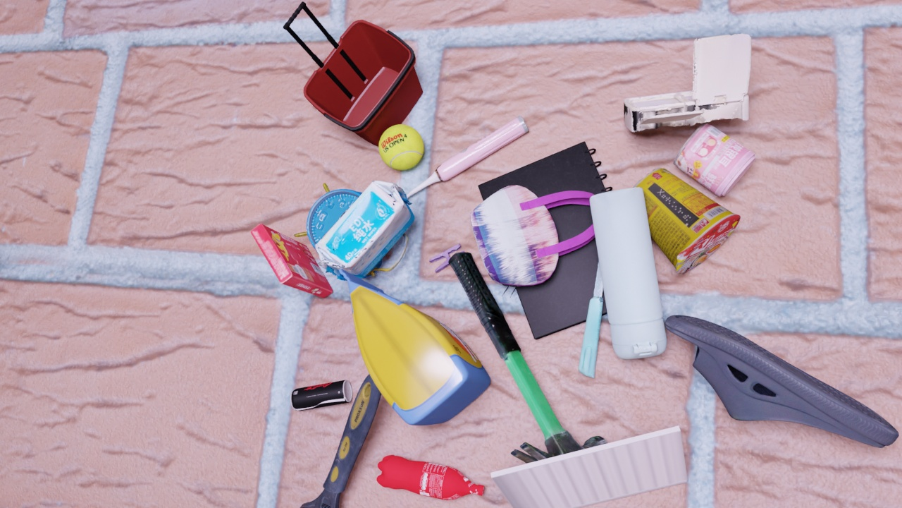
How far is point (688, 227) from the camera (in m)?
0.766
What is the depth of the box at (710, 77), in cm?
79.1
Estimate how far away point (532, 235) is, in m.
0.816
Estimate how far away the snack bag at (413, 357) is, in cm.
82.4
